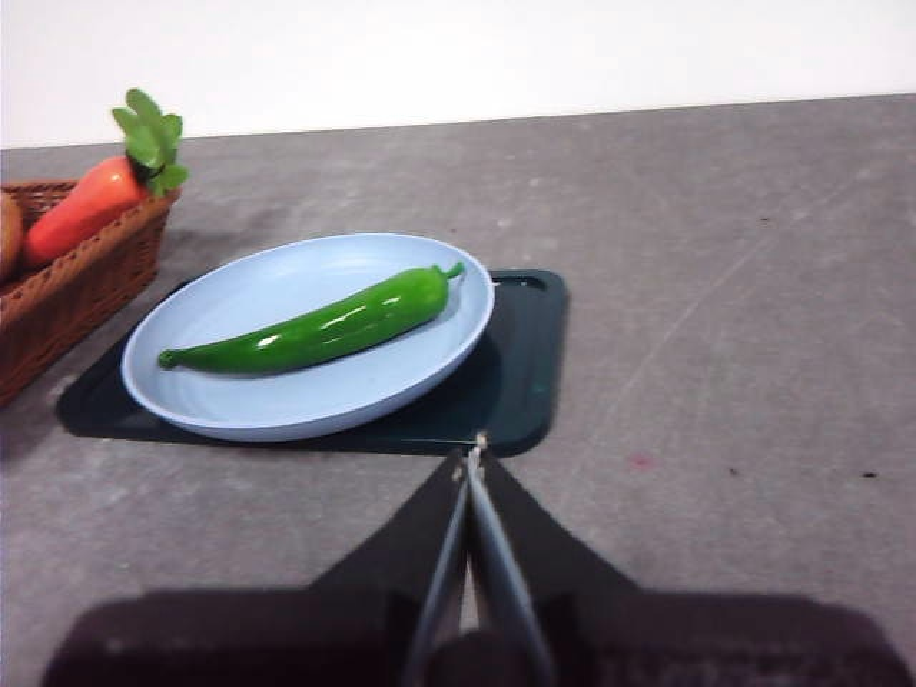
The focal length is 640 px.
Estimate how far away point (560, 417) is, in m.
0.312
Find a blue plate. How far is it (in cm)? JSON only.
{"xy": [244, 407], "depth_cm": 33.3}
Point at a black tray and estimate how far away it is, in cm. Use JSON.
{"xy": [523, 371], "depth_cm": 33.9}
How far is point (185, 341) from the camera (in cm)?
37.6
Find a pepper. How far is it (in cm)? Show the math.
Pixel: (321, 324)
Endpoints: (204, 370), (449, 289)
Size in the image = sqrt((449 - 204)^2 + (370 - 289)^2) = 258 px
Real size: about 13.9 cm
Depth = focal length * real size / size in the image = 640 * 13.9 / 258 = 34.5 cm
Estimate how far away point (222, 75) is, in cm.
74.8
